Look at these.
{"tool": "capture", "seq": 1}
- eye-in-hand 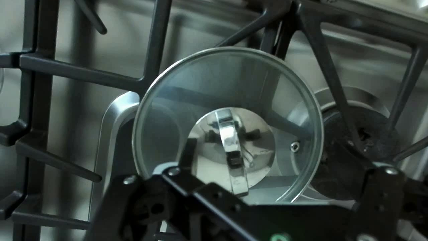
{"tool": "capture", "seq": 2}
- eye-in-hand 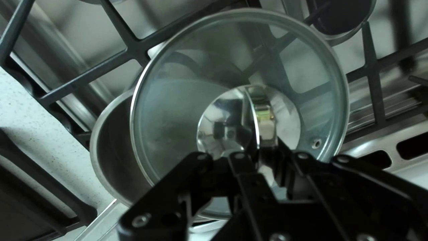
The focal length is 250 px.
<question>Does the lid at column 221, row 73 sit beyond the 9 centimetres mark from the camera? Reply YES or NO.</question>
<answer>YES</answer>
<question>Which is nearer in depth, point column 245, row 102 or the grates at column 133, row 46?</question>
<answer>point column 245, row 102</answer>
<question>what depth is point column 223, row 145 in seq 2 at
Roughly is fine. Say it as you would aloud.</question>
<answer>nineteen centimetres</answer>
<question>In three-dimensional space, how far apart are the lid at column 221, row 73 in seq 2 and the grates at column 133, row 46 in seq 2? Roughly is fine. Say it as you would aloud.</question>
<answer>thirteen centimetres</answer>
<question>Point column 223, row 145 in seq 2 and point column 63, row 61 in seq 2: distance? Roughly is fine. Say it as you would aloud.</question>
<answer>twenty-seven centimetres</answer>
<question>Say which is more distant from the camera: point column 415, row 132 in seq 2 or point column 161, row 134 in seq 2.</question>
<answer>point column 415, row 132 in seq 2</answer>
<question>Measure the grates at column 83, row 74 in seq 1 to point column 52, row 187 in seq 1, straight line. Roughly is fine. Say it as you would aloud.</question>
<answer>nineteen centimetres</answer>
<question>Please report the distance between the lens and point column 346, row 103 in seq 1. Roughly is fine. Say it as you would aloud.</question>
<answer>twenty-four centimetres</answer>
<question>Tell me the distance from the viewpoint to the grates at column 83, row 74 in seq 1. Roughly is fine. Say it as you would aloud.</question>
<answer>twenty centimetres</answer>
